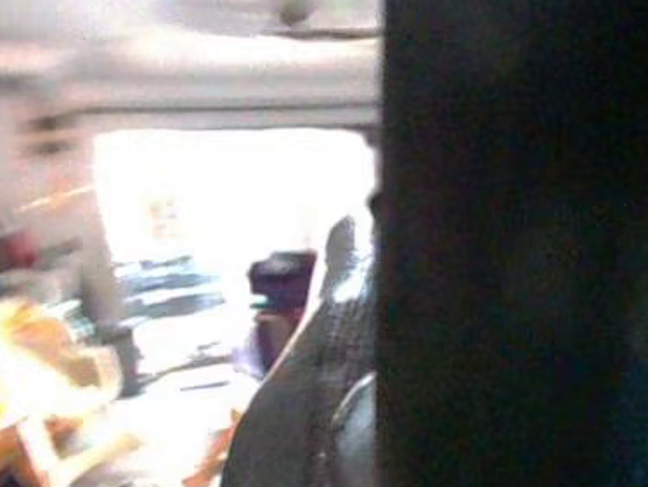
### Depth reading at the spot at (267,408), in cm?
6.6 cm.

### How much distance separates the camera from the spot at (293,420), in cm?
6.4 cm.

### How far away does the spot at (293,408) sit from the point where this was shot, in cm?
6.4 cm.

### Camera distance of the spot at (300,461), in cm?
6.1 cm.

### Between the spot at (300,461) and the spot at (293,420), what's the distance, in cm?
0.4 cm.

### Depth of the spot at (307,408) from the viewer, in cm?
6.4 cm.

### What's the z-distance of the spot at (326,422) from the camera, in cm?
6.3 cm.

